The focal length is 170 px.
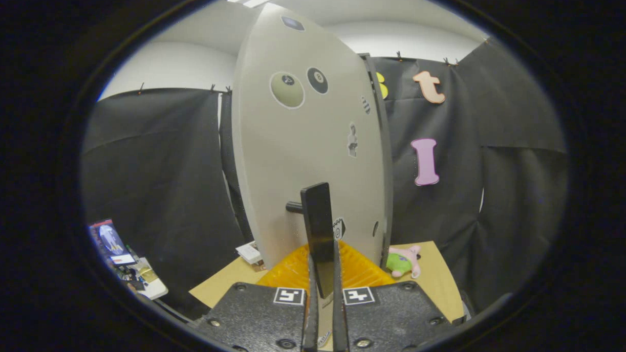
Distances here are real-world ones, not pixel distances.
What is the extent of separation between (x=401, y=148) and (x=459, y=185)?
47.5 centimetres

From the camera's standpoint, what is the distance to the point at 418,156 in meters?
0.837

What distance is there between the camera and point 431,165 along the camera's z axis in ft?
2.655

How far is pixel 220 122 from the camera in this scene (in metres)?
1.097

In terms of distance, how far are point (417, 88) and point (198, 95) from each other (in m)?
1.463

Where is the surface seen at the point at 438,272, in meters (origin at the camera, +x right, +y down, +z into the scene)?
(0.565, 0.496, 0.466)

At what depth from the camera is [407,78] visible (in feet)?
2.473

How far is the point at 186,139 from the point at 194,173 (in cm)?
26.1

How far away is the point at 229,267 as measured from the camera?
0.693 metres

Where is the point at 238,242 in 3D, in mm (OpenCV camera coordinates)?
(-565, 561, 1071)

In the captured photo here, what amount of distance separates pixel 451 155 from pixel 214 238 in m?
1.635

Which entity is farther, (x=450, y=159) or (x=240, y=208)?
(x=240, y=208)

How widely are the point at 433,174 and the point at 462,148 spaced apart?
28.3 centimetres

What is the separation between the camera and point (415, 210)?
890 mm

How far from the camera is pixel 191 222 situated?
32.39 inches

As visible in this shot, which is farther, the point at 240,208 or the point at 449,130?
the point at 240,208

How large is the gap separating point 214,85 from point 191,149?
618 mm

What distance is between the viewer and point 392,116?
86.5cm

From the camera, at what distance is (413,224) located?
907mm

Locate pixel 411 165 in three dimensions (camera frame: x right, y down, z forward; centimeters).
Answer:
(57.5, -7.7, 86.7)
